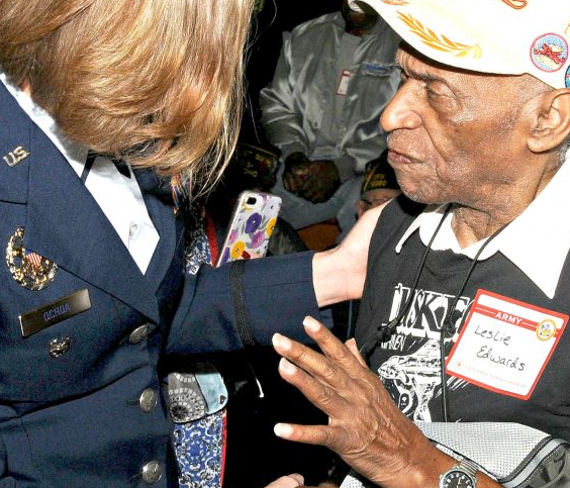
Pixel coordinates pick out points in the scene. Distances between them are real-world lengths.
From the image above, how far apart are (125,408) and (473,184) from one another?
669 mm

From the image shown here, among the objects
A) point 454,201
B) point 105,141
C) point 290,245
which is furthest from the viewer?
point 290,245

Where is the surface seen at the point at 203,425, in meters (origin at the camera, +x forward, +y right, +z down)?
(2.37, -0.20, 0.44)

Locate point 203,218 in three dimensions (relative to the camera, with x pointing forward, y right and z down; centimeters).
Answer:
(267, -22, -7)

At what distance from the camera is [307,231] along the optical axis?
4.51 m

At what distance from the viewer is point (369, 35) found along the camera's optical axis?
15.4 ft

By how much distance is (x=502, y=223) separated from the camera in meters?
1.63

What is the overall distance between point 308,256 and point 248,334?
7.9 inches

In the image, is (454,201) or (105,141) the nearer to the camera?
(105,141)

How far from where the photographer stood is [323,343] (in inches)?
53.8

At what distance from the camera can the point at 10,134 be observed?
4.65 ft

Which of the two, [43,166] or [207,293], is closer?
[43,166]

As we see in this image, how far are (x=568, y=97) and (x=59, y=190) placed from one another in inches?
31.1

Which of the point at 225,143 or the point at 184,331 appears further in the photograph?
the point at 184,331

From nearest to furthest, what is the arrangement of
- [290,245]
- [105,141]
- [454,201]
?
[105,141], [454,201], [290,245]

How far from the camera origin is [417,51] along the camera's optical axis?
1586 millimetres

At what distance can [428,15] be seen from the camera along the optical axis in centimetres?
154

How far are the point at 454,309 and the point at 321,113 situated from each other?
10.6ft

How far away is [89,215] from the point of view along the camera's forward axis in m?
1.49

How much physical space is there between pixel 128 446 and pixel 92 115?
1.81 feet

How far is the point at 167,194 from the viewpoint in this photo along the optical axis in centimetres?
173

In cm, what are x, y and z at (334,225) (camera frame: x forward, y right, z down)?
(456, 23, -8)

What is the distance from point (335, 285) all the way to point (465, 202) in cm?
39
